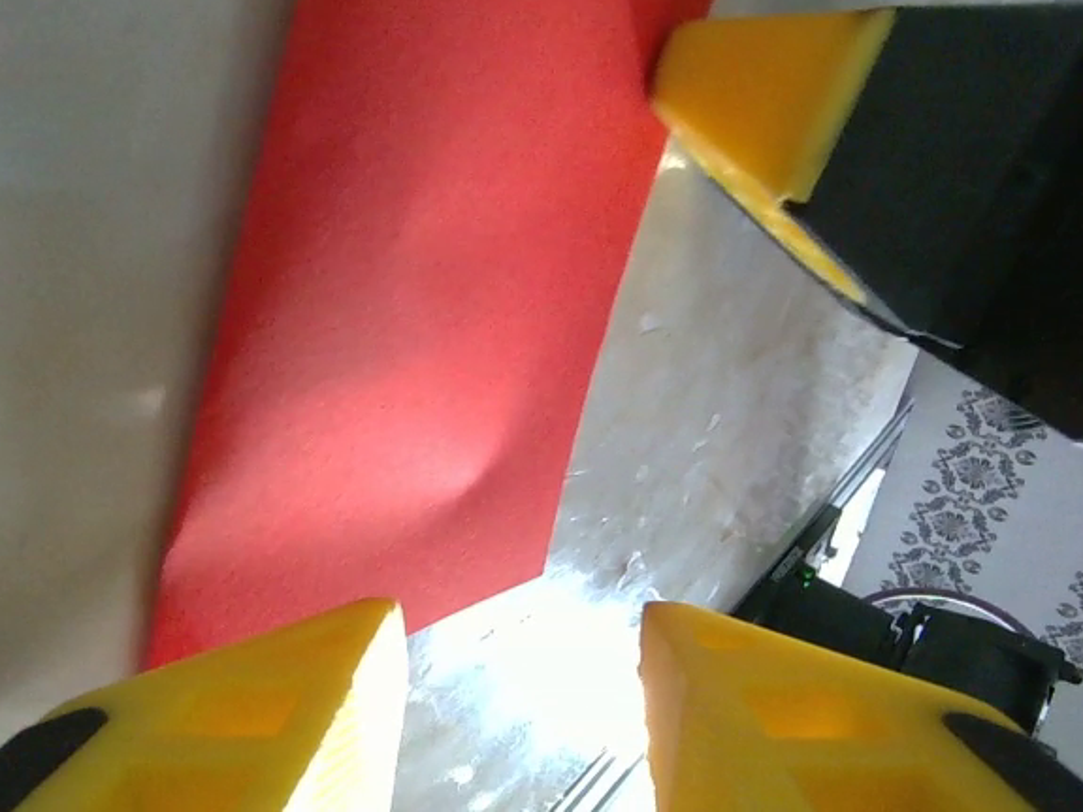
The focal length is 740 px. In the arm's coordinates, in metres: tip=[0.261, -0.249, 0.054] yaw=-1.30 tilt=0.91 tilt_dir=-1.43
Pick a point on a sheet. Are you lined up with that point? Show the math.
Sheet: at (417, 341)
Spot straight below the gripper: (315, 499)
Error right in the picture ≈ 0.023 m
Error up in the picture ≈ 0.019 m
Picture right, in the arm's axes = (cos(yaw), sin(yaw)) = (cos(-1.30), sin(-1.30)) = (0.267, -0.964)
Picture up, in the arm's axes = (-sin(yaw), cos(yaw)) = (0.964, 0.267)
Move = error right × picture right + error up × picture up = 0.023 × (0.267, -0.964) + 0.019 × (0.964, 0.267) = (0.024, -0.017) m
New position = tip + move = (0.261, -0.249) + (0.024, -0.017) = (0.285, -0.266) m
Distance to move = √(0.024² + (-0.017)²) = 0.029 m
Lined up (within 0.02 m)? 0.029 ≥ 0.02, so no
